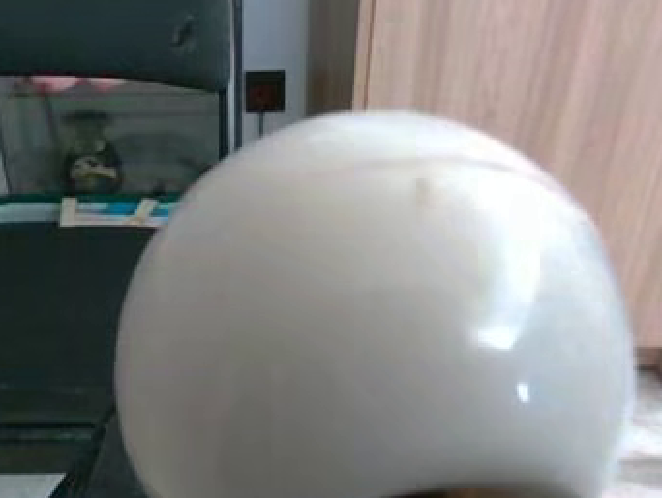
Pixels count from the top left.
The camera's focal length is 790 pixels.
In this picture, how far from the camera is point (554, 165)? 105.9 centimeters
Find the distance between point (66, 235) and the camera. 84.4 centimeters
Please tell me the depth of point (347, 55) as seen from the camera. 102.0 centimeters
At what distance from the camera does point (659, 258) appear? 115.4 centimeters
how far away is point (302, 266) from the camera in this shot 5.8 centimeters
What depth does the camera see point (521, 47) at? 97.6 centimeters
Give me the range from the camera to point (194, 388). 6.0 centimeters
